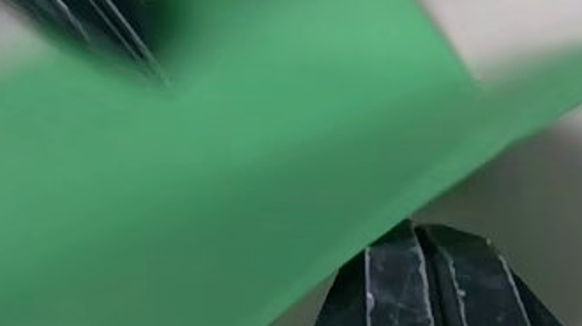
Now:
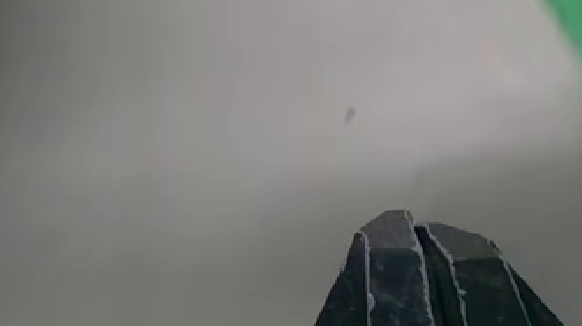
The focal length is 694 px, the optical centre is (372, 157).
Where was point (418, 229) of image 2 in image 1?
on the gripper
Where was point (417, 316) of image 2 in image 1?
on the gripper
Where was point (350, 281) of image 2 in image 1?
on the gripper
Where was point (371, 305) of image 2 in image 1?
on the gripper
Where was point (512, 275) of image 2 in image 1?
on the gripper
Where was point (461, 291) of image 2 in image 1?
on the gripper
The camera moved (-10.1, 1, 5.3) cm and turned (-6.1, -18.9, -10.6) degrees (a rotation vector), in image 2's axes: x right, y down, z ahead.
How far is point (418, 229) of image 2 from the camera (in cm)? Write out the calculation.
Match in image 1: it moves with the camera, so can't triangulate
Estimated depth ≈ 8.9 cm
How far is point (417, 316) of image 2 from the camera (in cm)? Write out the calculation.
Match in image 1: it moves with the camera, so can't triangulate
Estimated depth ≈ 6.9 cm
